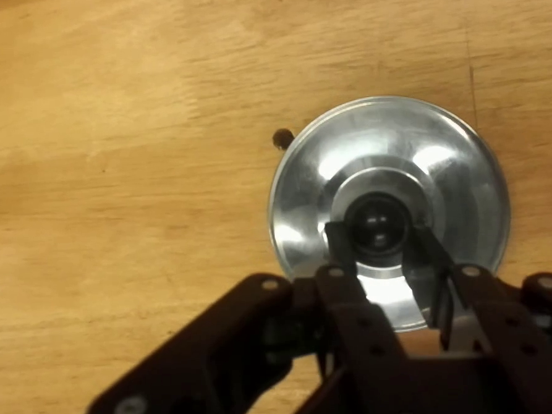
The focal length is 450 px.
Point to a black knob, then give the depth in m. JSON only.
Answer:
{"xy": [377, 217], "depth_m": 0.162}

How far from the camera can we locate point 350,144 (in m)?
0.174

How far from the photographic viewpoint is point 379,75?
0.186 m

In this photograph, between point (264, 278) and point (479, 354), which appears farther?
point (264, 278)

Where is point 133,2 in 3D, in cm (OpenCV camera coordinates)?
(-6.5, -9.5, 21.4)

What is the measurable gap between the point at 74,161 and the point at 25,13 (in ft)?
0.251

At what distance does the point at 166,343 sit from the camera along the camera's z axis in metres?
0.098

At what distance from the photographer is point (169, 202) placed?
0.718ft

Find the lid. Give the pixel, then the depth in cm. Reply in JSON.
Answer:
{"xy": [460, 183], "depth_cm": 16.5}

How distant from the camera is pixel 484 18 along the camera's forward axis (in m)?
0.173

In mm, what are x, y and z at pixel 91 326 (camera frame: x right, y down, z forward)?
(-94, 61, 238)

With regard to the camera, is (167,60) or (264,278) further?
(167,60)

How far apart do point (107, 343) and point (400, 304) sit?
150mm

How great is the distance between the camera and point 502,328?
9.4cm

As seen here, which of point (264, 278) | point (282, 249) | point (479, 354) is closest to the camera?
point (479, 354)

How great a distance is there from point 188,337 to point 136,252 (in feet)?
0.448

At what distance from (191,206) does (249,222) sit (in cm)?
2.9

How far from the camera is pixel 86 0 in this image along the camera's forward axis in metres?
0.220

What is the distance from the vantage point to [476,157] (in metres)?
0.163
